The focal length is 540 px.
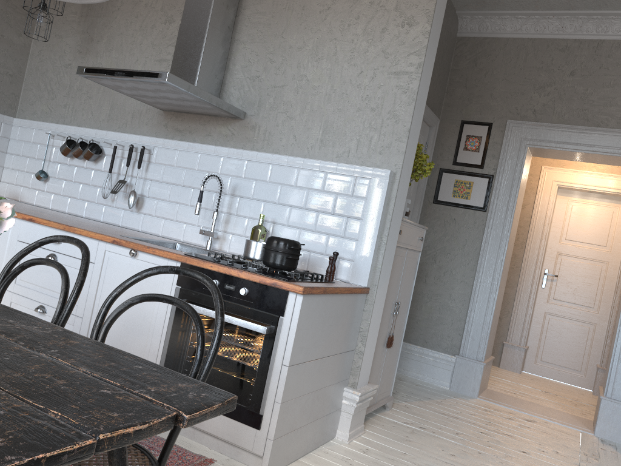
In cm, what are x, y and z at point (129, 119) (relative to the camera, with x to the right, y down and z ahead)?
(-149, -83, 393)

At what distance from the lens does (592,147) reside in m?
4.38

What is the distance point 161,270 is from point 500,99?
157 inches

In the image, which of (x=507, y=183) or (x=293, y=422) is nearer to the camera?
(x=293, y=422)

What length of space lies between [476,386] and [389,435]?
161 centimetres

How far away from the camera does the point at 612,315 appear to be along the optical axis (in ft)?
19.0

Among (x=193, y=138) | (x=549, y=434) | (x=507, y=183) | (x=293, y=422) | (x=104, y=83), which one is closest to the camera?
(x=293, y=422)

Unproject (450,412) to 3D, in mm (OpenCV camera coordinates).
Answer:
(856, 1320, 3944)

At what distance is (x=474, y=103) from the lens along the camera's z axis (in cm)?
485

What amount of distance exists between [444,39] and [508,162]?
3.96 feet

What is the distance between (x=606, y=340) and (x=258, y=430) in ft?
15.7

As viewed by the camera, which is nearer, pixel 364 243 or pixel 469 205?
pixel 364 243

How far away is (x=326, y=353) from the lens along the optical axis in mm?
2663

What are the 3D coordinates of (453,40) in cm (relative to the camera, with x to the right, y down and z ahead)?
(109, -175, 490)

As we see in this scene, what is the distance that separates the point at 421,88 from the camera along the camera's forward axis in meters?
3.04

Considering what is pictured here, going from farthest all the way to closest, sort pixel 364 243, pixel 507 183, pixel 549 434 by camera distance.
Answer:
1. pixel 507 183
2. pixel 549 434
3. pixel 364 243

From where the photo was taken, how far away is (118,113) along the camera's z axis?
3.98 m

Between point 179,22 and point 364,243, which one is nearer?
point 364,243

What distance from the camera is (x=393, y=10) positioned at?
3.10 m

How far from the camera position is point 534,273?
6.17 metres

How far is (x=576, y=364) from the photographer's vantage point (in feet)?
19.9

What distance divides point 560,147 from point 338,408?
9.68 feet

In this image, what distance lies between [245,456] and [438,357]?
2.65 meters
